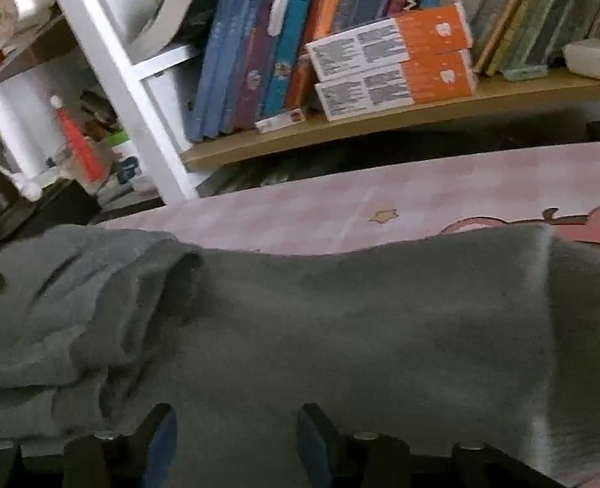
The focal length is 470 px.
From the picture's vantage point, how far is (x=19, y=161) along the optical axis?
78.9 centimetres

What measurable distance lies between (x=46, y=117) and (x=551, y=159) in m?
0.873

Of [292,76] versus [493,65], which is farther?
[292,76]

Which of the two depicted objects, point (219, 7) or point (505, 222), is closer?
point (505, 222)

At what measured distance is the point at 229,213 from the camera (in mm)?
458

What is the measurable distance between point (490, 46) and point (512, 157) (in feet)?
0.399

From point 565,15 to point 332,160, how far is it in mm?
311

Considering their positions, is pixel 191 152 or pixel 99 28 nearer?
pixel 99 28

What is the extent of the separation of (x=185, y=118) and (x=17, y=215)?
0.911 feet

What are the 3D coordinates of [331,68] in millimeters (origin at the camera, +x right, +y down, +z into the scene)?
(32, -163, 427)

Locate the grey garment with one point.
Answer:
(315, 316)

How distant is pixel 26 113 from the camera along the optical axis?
0.802 meters

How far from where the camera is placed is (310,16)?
18.32 inches

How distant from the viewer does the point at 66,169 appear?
71.6cm

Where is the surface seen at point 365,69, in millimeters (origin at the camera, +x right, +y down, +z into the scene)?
(62, -157, 414)

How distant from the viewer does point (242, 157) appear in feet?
1.726

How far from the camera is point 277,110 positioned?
1.753 ft

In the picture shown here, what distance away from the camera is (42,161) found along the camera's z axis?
831 mm
